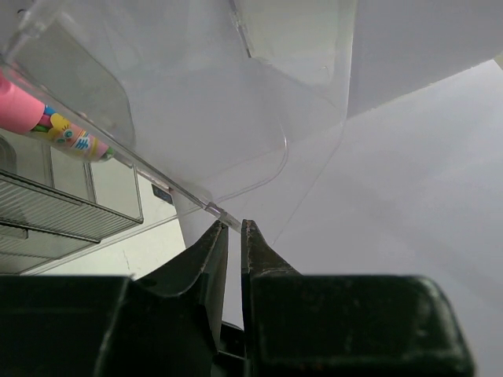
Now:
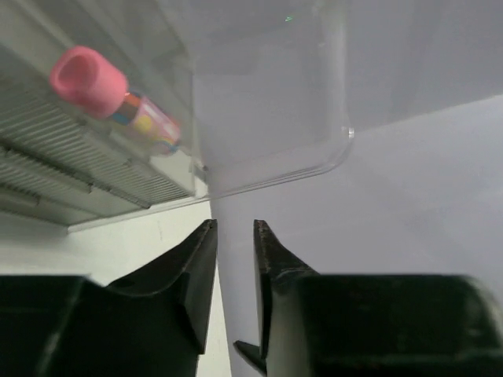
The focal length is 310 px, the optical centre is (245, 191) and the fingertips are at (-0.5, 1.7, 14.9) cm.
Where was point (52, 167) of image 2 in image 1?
out of view
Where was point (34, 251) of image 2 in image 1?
out of view
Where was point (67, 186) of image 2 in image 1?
[1, 235]
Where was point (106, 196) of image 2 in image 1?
[49, 238]
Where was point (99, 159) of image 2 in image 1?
[28, 205]
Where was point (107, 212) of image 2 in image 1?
[56, 253]
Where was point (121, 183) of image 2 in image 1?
[60, 223]
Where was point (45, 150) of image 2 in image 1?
out of view
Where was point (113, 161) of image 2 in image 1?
[45, 204]
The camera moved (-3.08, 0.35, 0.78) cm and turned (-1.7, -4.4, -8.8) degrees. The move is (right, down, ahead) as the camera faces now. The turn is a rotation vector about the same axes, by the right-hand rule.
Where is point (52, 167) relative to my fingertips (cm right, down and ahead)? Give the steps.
Match in image 1: out of view, so can't triangulate
Estimated depth: about 21.3 cm
Right of the camera = (x - centre x) * depth / focal length = (52 - 245) * 21.3 / 310 = -13.3 cm
Down from the camera = (y - centre y) * depth / focal length = (167 - 191) * 21.3 / 310 = -1.6 cm
From the fingertips = (right, down, depth) - fingertips = (-13.3, -1.6, 21.3) - (-0.5, 1.7, 14.9) = (-12.8, -3.3, 6.4) cm
If I closed now, would that point be between the fingertips? no
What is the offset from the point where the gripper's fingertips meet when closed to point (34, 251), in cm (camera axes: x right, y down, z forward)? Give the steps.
Match in image 1: out of view, so can't triangulate
Estimated depth: about 29.6 cm
Right of the camera: about -20.4 cm
Down from the camera: about 5.8 cm
From the fingertips = (right, down, depth) - fingertips = (-20.4, 5.8, 29.6) - (-0.5, 1.7, 14.9) = (-19.9, 4.1, 14.7) cm
If I closed now, would that point be between the fingertips? no
